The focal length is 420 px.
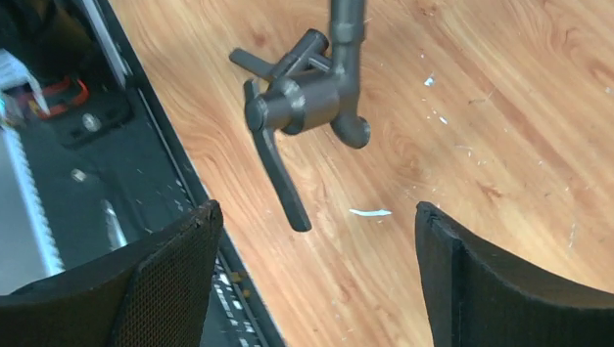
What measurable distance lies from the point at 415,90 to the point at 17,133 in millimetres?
383

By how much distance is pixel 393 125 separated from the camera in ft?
1.22

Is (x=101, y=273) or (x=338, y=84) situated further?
(x=338, y=84)

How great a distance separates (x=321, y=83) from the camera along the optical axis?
0.671 ft

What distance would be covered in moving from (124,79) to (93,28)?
0.266 ft

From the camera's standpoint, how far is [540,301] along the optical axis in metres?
0.06

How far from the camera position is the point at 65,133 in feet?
1.34

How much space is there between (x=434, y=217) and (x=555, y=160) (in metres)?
0.28

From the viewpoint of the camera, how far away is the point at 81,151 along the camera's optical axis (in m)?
0.41

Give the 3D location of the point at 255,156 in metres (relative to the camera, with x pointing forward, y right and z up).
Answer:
(0.381, -0.045, 0.015)

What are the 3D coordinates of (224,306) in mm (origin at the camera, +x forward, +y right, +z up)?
(341, -64, -105)

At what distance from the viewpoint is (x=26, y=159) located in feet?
1.34

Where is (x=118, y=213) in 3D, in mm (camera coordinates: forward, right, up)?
(378, -163, -35)

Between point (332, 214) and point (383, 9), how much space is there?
218mm

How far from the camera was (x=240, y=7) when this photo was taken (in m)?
0.44

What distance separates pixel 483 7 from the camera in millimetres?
401

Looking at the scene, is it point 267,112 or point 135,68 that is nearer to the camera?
point 267,112

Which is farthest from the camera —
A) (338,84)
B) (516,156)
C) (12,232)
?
(12,232)

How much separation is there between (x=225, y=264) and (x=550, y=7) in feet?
1.28

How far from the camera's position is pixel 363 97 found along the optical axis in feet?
1.27

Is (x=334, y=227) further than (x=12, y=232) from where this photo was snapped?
No

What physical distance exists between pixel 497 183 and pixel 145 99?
0.34 meters

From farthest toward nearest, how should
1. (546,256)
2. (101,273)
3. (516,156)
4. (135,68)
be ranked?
(135,68) > (516,156) > (546,256) > (101,273)
